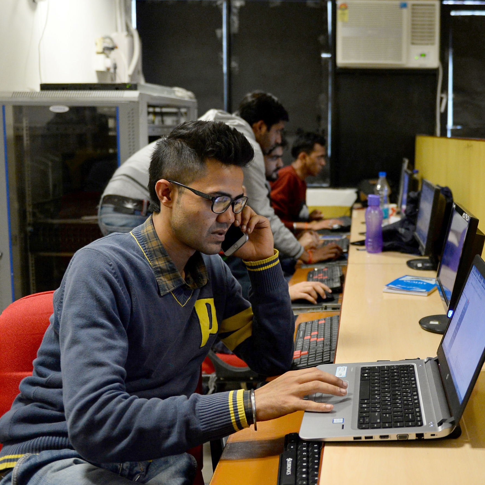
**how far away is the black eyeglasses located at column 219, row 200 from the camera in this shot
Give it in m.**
1.864

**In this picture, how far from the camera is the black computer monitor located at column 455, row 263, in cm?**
217.8

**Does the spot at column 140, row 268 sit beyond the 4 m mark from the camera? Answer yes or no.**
No

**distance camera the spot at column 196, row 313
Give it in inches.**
75.4

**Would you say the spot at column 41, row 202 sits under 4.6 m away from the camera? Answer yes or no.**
Yes

